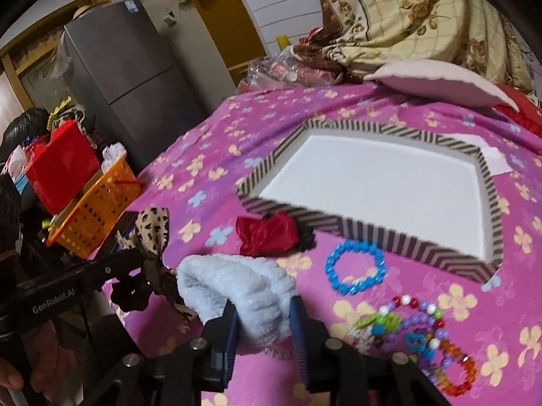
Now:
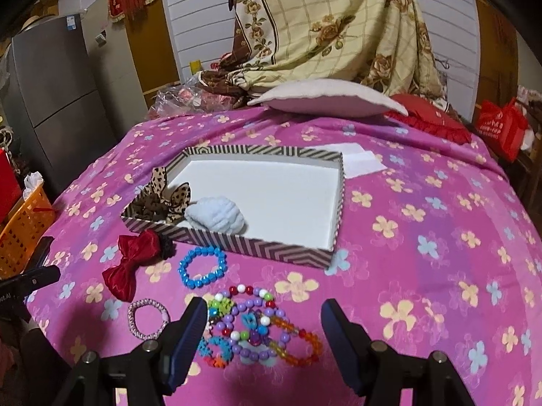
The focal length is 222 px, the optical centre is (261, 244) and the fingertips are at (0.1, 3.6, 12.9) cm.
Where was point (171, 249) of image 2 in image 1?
[311, 240]
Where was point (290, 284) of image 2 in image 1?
[452, 298]
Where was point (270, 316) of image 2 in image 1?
[441, 338]
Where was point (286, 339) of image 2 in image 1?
[448, 365]
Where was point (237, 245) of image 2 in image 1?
[401, 246]
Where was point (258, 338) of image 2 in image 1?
[425, 364]
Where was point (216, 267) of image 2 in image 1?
[374, 269]
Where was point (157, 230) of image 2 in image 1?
[291, 214]
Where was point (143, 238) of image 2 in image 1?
[273, 223]
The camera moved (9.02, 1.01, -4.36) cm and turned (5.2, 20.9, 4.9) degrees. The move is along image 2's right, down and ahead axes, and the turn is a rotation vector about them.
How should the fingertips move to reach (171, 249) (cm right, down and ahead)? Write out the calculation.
Match in image 1: (311, 240)
Lens distortion: too large to triangulate
Depth ≈ 28.4 cm
Right of the camera ≈ -12.3 cm
Down from the camera ≈ 0.7 cm
From the fingertips = (right, down, depth) - fingertips = (-12.3, 0.7, 28.4) - (0.1, 3.6, 12.9) = (-12.4, -2.9, 15.5) cm
If I closed now, would that point be between the fingertips? no
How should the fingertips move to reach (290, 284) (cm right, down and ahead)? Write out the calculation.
Match in image 1: (452, 298)
Lens distortion: too large to triangulate
Depth ≈ 24.2 cm
Right of the camera = (x - centre x) × depth / focal length = (290 - 261) × 24.2 / 222 = 3.2 cm
Down from the camera = (y - centre y) × depth / focal length = (284 - 244) × 24.2 / 222 = 4.4 cm
From the fingertips = (right, down, depth) - fingertips = (3.2, 4.4, 24.2) - (0.1, 3.6, 12.9) = (3.1, 0.8, 11.3) cm
If I closed now, would that point be between the fingertips? no
